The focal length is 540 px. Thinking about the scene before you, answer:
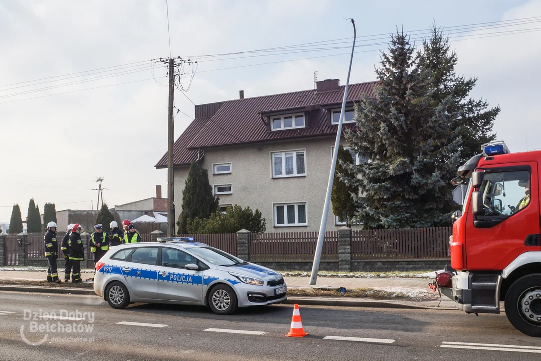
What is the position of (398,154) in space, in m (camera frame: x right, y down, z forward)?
(4.74, -0.95, 20.08)

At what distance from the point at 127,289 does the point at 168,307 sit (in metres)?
0.97

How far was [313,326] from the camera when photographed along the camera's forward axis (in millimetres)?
9375

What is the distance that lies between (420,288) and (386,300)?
1.70 m

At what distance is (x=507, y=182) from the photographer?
27.7 ft

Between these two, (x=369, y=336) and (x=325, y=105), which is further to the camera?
(x=325, y=105)

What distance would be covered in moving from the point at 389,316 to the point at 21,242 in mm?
20988

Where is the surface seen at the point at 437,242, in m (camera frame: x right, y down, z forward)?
(5.35, 1.98, 17.44)

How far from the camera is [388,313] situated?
10.9 m

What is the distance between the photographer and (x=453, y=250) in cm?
894

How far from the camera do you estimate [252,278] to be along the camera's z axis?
35.2 feet

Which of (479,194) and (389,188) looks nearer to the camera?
(479,194)

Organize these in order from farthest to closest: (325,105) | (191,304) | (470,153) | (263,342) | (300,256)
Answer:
(325,105), (470,153), (300,256), (191,304), (263,342)

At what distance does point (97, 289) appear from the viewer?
1212 cm

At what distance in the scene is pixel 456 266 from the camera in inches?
346

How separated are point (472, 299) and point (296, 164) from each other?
21.1 metres

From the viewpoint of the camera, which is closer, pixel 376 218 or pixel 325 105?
pixel 376 218

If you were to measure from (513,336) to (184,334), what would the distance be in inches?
200

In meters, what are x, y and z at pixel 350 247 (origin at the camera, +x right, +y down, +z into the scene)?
(2.69, 2.27, 18.33)

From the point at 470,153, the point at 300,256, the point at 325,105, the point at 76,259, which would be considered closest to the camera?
the point at 76,259

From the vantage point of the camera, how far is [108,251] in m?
12.5

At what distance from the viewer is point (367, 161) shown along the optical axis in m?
23.3

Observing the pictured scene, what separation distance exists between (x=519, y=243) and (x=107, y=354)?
623 cm
